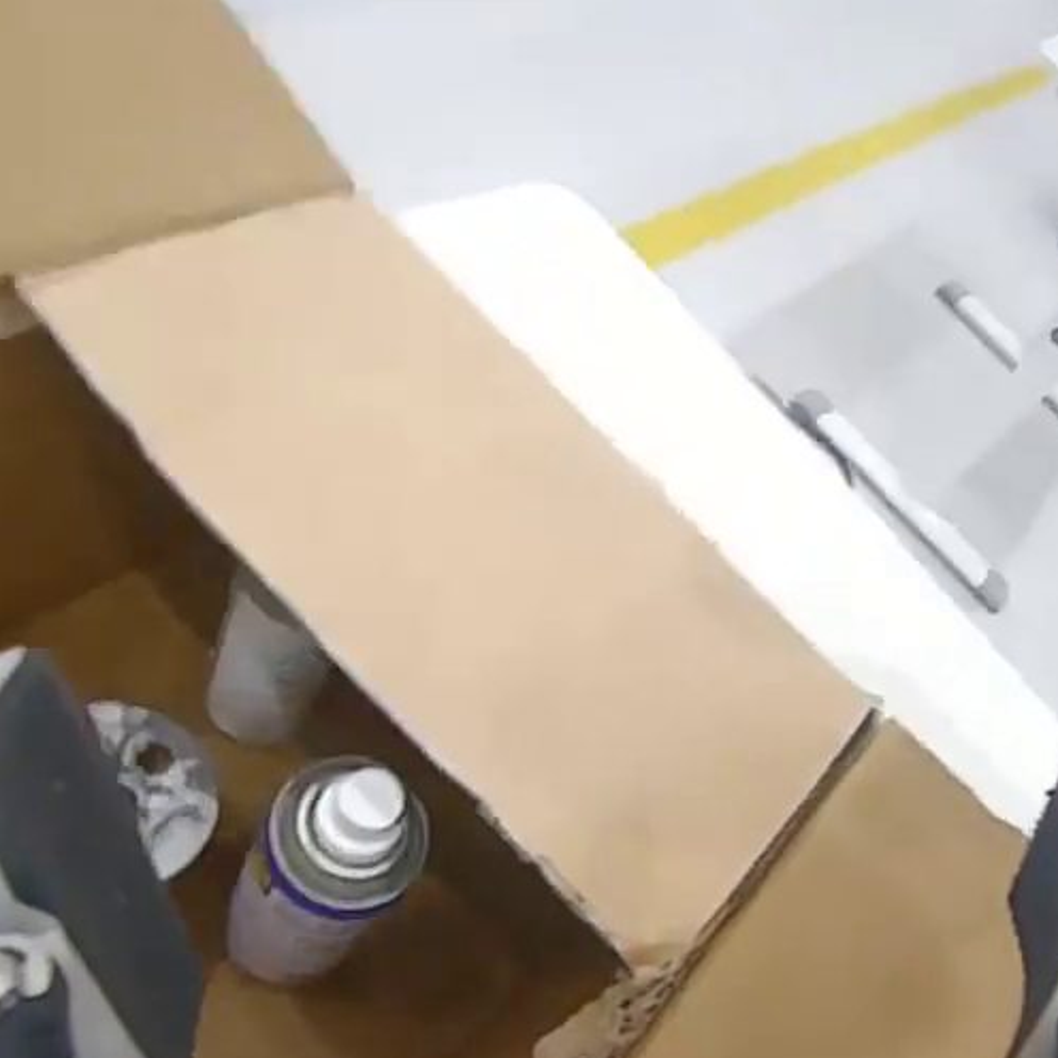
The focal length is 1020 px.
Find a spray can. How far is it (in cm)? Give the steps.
Position in the image: (321, 886)
Edge pixels: (254, 840), (391, 909)
Size in pixels = √((391 - 254)² + (909 - 840)²) = 153 px
Physical size ≈ 4.2 cm
Distance from the camera = focal length × physical size / size in pixels = 1020 × 4.2 / 153 = 28.0 cm
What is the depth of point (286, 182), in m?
0.30
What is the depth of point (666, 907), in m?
0.25
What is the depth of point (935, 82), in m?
2.79
